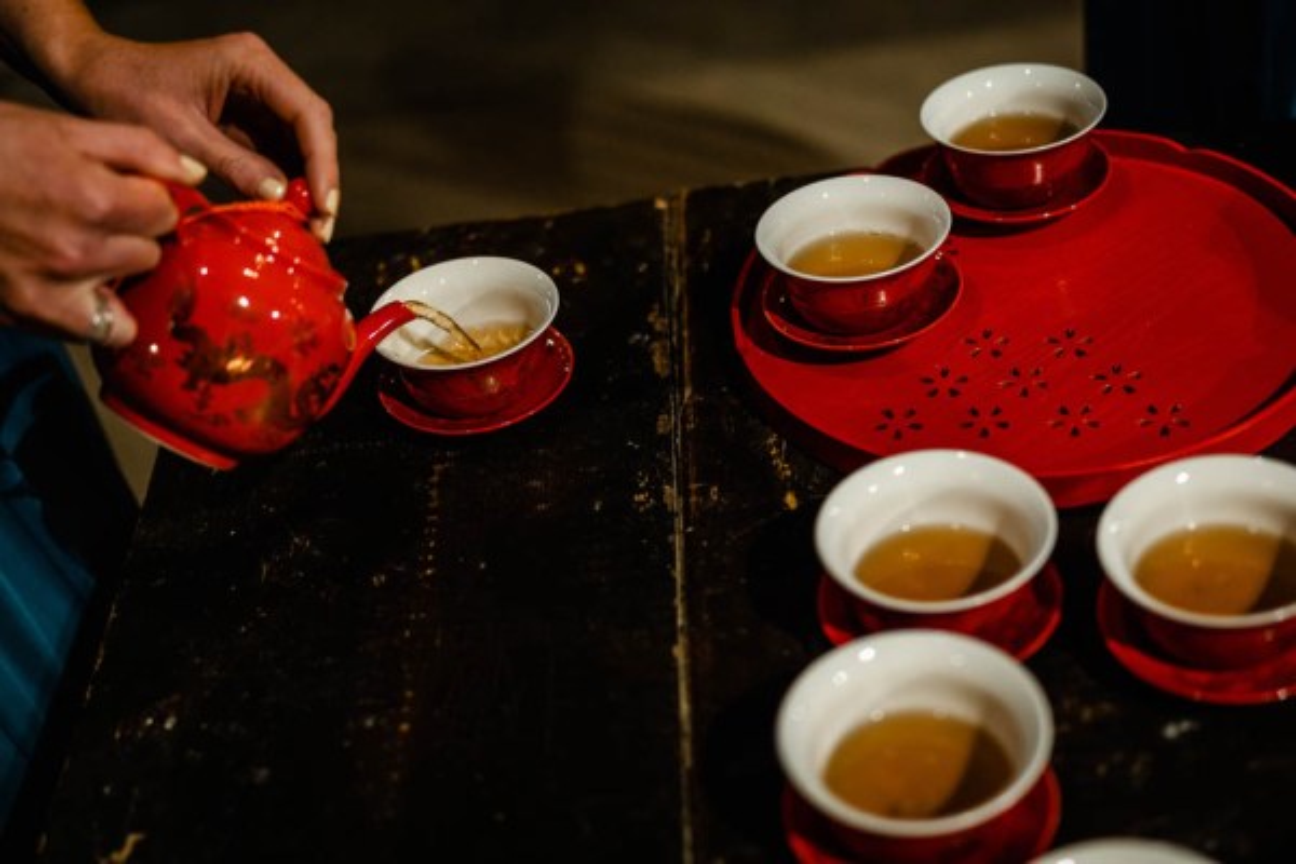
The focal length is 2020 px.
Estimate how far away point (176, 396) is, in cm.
79.7
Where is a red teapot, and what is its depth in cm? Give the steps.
Pixel: (238, 331)
Edges: (154, 437), (312, 208)
Apparent size = √((312 − 154)² + (437 − 208)²) = 278 px
Real size ≈ 11.1 cm
Distance = focal length × real size ÷ apparent size = 2020 × 11.1 ÷ 278 = 80.7 cm
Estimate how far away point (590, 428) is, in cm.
92.5
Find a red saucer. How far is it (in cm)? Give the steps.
Pixel: (1003, 636)
Edges: (819, 616), (1061, 616)
Apparent size = 1061 − 819 = 242 px
Real size ≈ 9.3 cm
Distance = focal length × real size ÷ apparent size = 2020 × 9.3 ÷ 242 = 77.6 cm
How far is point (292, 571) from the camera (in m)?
0.882
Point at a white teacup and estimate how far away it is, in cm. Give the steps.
Pixel: (936, 510)
Edges: (815, 532), (1057, 534)
Apparent size = √((1057 − 815)² + (534 − 532)²) = 242 px
Real size ≈ 9.4 cm
Distance = focal length × real size ÷ apparent size = 2020 × 9.4 ÷ 242 = 78.5 cm
